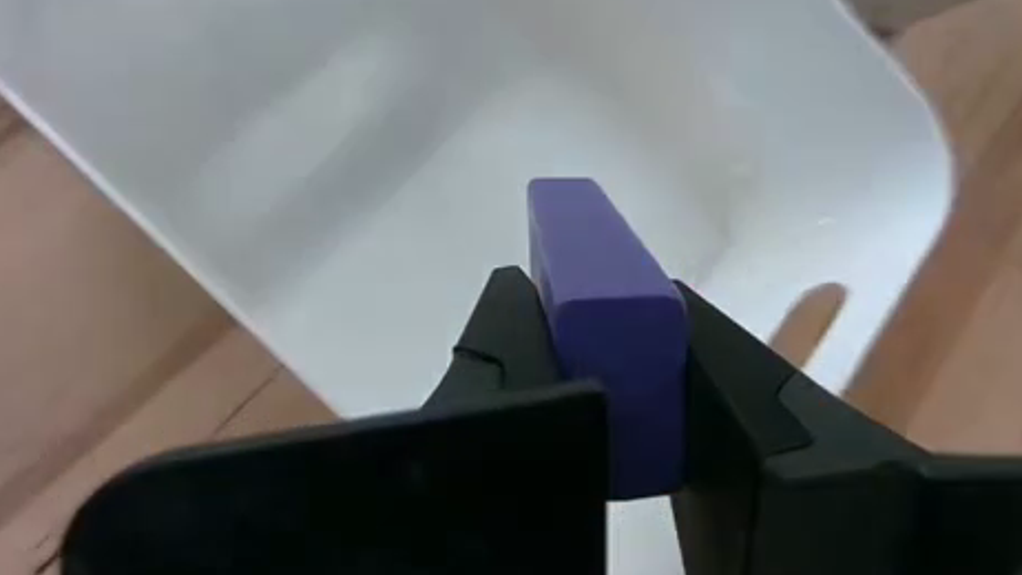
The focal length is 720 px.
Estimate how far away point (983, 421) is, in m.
0.264
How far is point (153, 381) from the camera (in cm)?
16.9
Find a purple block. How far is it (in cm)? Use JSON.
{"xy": [587, 231], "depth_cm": 9.7}
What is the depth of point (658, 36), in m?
0.211
